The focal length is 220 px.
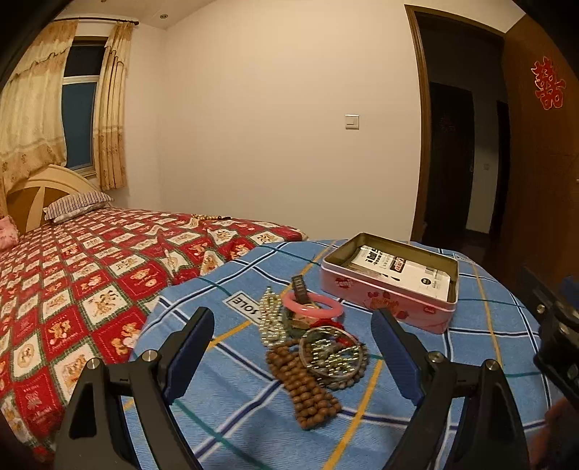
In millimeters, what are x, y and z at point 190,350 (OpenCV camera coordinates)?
(-42, 42, 79)

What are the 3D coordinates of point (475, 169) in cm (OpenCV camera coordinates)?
(238.2, -104.5, 200.5)

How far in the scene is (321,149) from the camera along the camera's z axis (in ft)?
4.327

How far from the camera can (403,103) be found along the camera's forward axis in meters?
1.001

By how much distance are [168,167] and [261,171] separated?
109.4 cm

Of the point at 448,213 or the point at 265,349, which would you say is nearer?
the point at 265,349

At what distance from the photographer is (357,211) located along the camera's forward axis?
54.52 inches

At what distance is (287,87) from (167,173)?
1.438 m

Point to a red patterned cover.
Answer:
(83, 274)

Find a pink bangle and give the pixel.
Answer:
(312, 306)

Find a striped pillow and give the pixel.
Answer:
[75, 206]

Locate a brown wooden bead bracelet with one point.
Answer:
(308, 390)

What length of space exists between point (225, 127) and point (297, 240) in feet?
4.510

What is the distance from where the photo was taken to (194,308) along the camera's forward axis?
246 mm

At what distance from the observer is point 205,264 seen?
38.7cm

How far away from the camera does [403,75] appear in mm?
916

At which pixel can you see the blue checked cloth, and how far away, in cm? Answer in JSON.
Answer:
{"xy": [452, 347], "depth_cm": 19.3}

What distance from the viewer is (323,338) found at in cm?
22.6

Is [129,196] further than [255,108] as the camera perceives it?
Yes

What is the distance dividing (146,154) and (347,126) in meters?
1.924

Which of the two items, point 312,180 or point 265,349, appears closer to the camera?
point 265,349

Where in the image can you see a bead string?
[206, 217]

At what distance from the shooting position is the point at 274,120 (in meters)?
1.349
